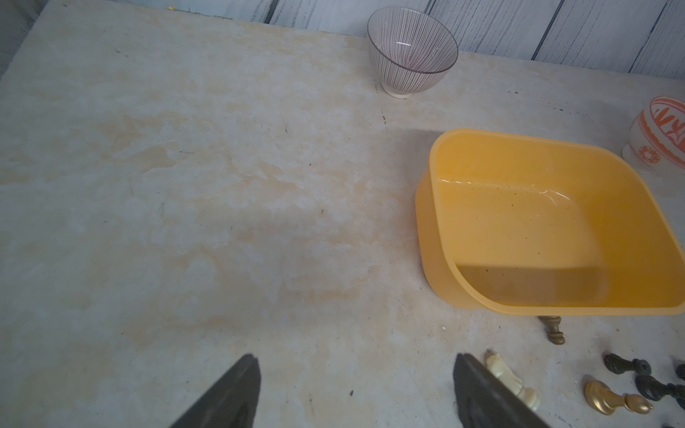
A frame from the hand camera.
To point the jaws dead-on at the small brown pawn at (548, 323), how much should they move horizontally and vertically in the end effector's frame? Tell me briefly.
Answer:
You'd move 19.7 centimeters right and 10.1 centimeters down.
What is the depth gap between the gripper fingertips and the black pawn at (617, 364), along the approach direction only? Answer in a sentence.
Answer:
Counting only the direction the gripper points, the black pawn at (617, 364) is ahead of the jaw tips by 8.5 centimeters.
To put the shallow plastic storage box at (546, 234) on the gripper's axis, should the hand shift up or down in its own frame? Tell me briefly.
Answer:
Shift down.
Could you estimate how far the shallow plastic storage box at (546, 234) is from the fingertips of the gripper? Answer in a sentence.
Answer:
Right now, the shallow plastic storage box at (546, 234) is 29.6 centimeters from the gripper tips.
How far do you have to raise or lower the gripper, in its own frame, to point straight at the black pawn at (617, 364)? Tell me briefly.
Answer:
Move 12.8 centimeters down.
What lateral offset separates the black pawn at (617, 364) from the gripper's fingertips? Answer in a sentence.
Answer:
The off-center distance of the black pawn at (617, 364) from the gripper centerline is 25.8 centimeters right.
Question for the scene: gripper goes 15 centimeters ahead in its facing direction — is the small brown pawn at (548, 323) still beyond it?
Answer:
no
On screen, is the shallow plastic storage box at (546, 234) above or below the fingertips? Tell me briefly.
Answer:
The shallow plastic storage box at (546, 234) appears above the fingertips in the image.
